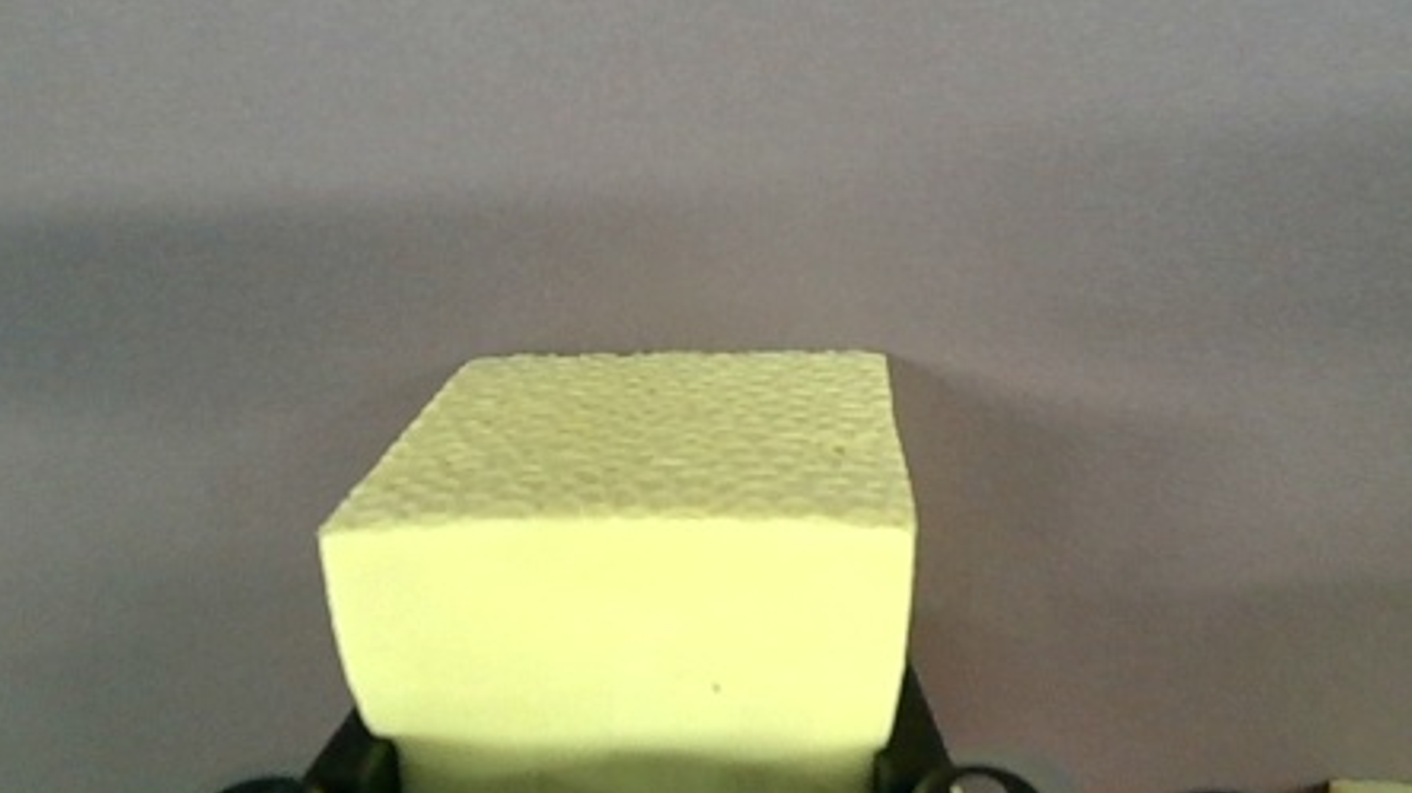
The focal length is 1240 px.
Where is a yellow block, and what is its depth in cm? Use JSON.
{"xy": [616, 578], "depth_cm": 11.8}
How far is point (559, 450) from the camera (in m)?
0.14
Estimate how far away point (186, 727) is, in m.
0.20
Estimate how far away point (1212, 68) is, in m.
0.16
